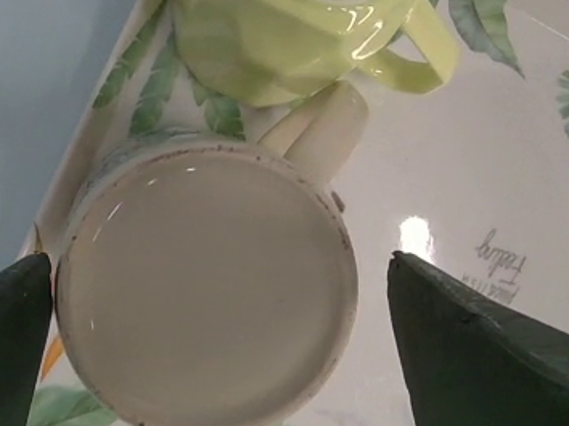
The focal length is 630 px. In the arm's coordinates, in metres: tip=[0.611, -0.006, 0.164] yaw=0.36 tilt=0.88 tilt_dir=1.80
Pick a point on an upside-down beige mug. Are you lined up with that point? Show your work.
Upside-down beige mug: at (198, 319)
Where the gripper would land if lowered vertically: (219, 268)
Gap right in the image ≈ -0.005 m
Gap up in the image ≈ -0.013 m
Image right, in the arm's axes = (cos(yaw), sin(yaw)) = (cos(0.36), sin(0.36)) = (0.936, 0.352)
Image up, in the arm's axes = (-sin(yaw), cos(yaw)) = (-0.352, 0.936)
Move = gap right × image right + gap up × image up = -0.005 × (0.936, 0.352) + (-0.013) × (-0.352, 0.936) = (0.000, -0.014) m
New position = tip + move = (0.611, -0.006) + (0.000, -0.014) = (0.611, -0.020) m
Length of the move = √(0.000² + (-0.014)²) = 0.014 m
Lined up (within 0.02 m)? 0.014 < 0.02, so yes
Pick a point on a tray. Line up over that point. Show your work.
Tray: at (544, 222)
Where the gripper would land if lowered vertically: (219, 268)
Gap right in the image ≈ 0.186 m
Gap up in the image ≈ 0.000 m
Image right, in the arm's axes = (cos(yaw), sin(yaw)) = (cos(0.36), sin(0.36)) = (0.936, 0.352)
Image up, in the arm's axes = (-sin(yaw), cos(yaw)) = (-0.352, 0.936)
Move = gap right × image right + gap up × image up = 0.186 × (0.936, 0.352) + 0.000 × (-0.352, 0.936) = (0.174, 0.065) m
New position = tip + move = (0.611, -0.006) + (0.174, 0.065) = (0.785, 0.059) m
Length of the move = √(0.174² + 0.065²) = 0.186 m
Lined up to begin with (within 0.02 m)? 0.186 ≥ 0.02, so no
